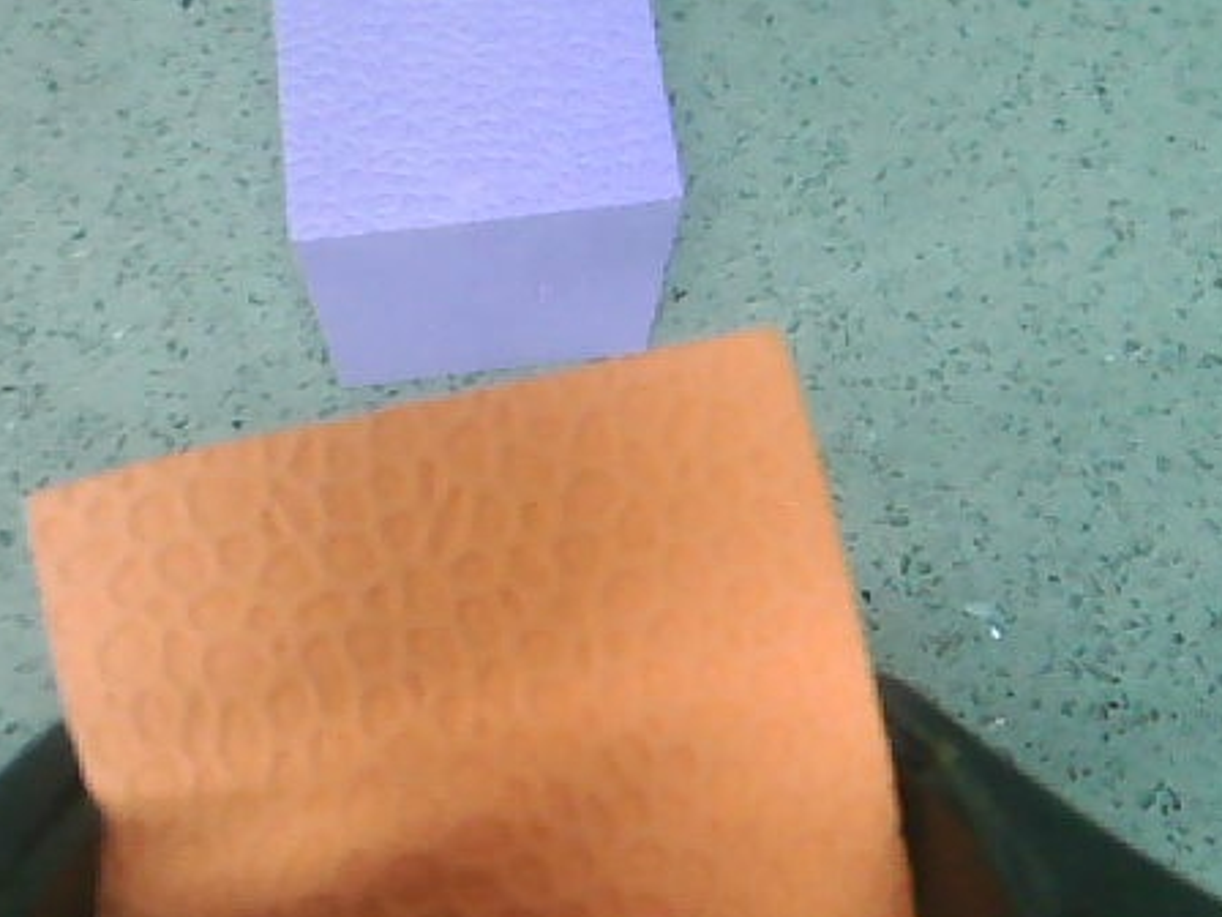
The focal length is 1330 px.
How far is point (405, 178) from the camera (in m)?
0.206
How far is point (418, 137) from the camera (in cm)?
20.9
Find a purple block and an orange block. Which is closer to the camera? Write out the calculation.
Purple block: at (484, 178), depth ≈ 20.6 cm
Orange block: at (473, 700), depth ≈ 9.4 cm
Compare the depths: 9.4 < 20.6
Closer: orange block
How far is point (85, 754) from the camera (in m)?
0.093
